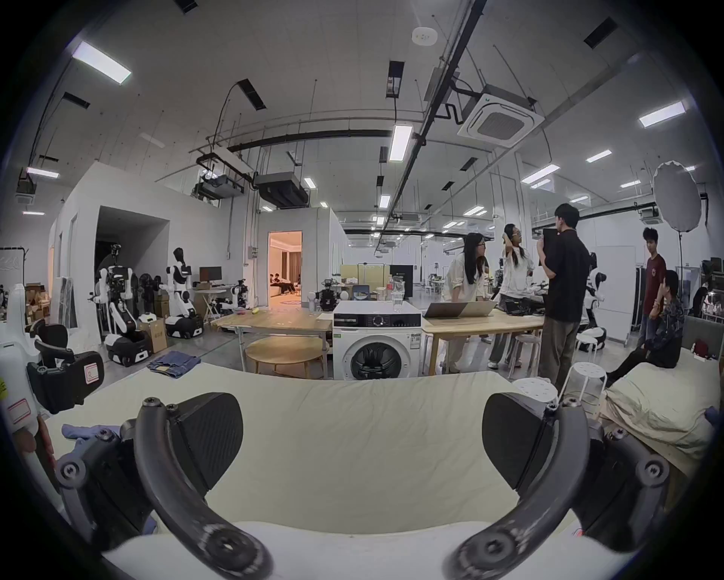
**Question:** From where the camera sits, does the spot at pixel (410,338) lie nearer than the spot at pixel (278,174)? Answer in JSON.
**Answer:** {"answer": true}

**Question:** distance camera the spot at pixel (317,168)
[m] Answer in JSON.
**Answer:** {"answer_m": 6.94}

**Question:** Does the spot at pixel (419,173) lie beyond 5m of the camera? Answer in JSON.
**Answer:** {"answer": true}

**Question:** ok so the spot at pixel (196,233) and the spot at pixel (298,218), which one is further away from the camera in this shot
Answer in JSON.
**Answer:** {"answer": "spot at pixel (298,218)"}

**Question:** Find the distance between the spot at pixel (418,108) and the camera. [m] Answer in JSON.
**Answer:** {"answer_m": 3.59}

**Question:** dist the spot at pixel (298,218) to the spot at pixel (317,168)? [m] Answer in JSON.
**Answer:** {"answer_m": 2.44}

